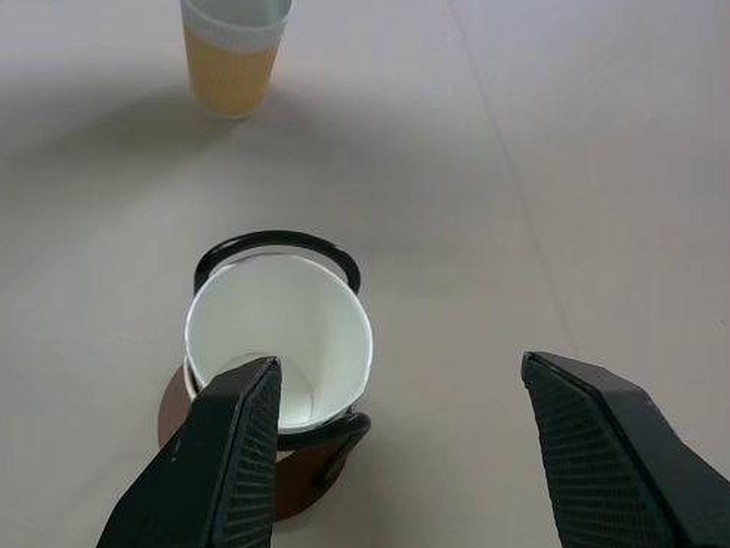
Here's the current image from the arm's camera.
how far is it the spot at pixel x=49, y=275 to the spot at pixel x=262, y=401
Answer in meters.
0.286 meters
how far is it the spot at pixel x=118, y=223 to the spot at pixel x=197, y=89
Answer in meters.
0.112 meters
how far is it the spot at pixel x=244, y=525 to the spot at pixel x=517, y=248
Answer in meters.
0.380 meters
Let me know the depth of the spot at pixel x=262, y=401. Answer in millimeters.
85 millimeters
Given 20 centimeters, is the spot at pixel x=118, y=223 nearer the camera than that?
no
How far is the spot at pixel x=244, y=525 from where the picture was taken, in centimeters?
6.9 centimeters
